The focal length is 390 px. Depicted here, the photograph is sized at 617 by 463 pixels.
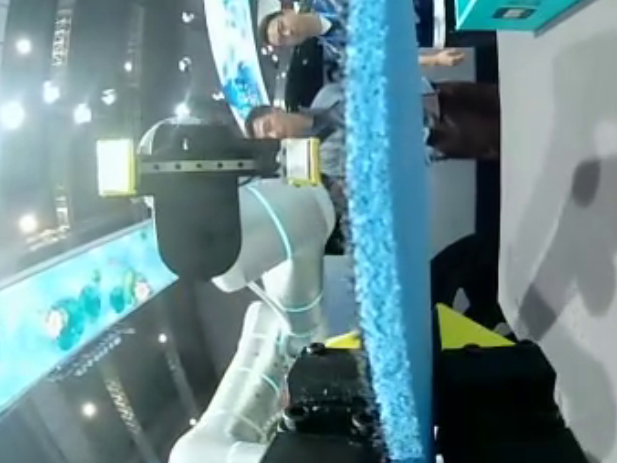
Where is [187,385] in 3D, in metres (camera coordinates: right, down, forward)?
(-2.345, 2.798, 6.450)

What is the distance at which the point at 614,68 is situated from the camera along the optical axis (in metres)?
0.286

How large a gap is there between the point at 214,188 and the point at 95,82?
561.0 centimetres

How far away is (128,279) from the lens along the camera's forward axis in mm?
5386

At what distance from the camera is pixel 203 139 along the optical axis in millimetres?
263

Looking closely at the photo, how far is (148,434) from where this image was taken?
18.039 feet

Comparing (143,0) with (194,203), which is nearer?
(194,203)

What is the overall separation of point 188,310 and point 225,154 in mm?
6858

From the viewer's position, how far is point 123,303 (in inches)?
208.00

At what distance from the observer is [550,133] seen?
19.71 inches

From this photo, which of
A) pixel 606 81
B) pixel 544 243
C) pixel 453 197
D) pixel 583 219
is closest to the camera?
pixel 606 81

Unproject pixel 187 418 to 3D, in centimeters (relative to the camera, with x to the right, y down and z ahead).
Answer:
(-243.0, 342.9, 633.0)

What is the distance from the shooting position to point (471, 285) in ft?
8.173

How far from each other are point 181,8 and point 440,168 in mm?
5621

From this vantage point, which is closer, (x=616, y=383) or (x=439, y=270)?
(x=616, y=383)

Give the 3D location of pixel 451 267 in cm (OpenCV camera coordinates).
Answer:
(96.6, 26.0, 252.3)

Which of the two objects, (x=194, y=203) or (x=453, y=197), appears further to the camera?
(x=453, y=197)

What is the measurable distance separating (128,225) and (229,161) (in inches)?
233.02

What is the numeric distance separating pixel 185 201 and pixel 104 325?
5711mm

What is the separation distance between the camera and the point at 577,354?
431 mm

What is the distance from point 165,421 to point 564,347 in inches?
273.09

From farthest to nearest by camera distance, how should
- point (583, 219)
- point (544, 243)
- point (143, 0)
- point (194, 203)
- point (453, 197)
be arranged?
point (143, 0) > point (453, 197) > point (544, 243) > point (583, 219) > point (194, 203)

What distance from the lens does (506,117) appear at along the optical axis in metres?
0.733
